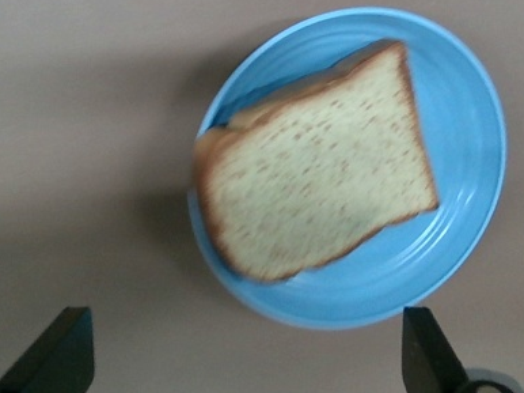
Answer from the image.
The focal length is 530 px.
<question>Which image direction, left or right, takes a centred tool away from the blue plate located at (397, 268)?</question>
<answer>left</answer>
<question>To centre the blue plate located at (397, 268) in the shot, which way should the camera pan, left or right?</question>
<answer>right</answer>
